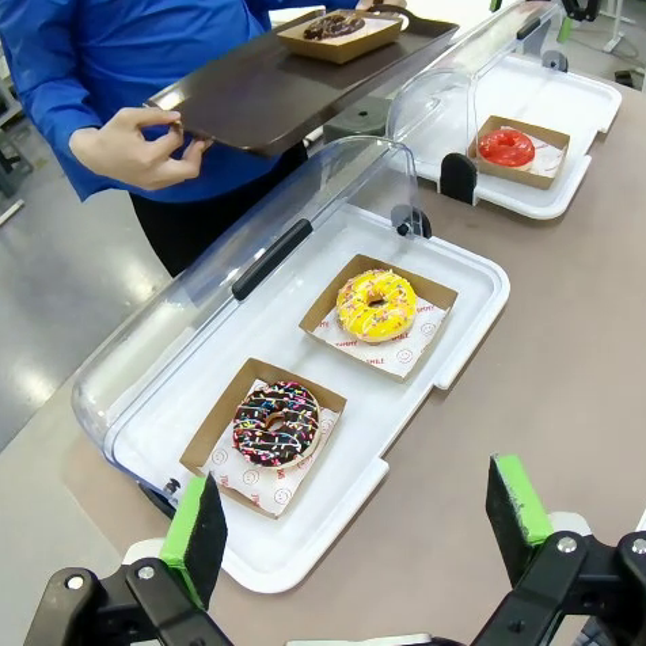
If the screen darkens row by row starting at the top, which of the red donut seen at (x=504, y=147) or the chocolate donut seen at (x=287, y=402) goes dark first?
the red donut

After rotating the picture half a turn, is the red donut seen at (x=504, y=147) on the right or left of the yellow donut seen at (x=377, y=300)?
left

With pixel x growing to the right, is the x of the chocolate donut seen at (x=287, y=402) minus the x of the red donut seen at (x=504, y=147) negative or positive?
negative

